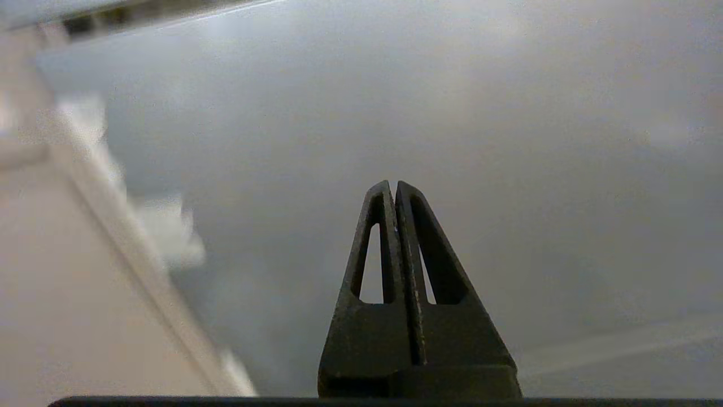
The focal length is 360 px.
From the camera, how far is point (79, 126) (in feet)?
1.073

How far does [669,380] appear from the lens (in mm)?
561

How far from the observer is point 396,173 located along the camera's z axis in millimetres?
394

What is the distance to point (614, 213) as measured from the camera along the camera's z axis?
436 mm

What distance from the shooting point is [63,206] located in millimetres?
362

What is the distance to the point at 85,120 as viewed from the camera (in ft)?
1.064
